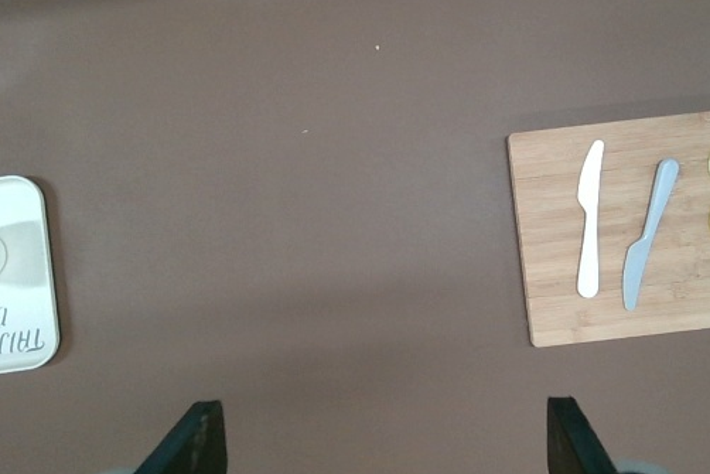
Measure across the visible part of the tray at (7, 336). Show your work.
Physical span ≈ 22.2 cm
Opposite edges: (13, 176), (13, 371)
Span in pixels = 371 - 176 = 195 px
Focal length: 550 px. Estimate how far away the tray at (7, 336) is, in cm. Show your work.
Distance = focal length * physical span / span in pixels = 550 * 22.2 / 195 = 62.6 cm
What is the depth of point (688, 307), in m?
0.603
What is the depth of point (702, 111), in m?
0.622
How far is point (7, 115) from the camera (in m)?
0.631
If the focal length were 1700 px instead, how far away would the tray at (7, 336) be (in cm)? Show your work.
Distance = focal length * physical span / span in pixels = 1700 * 22.2 / 195 = 193.5 cm
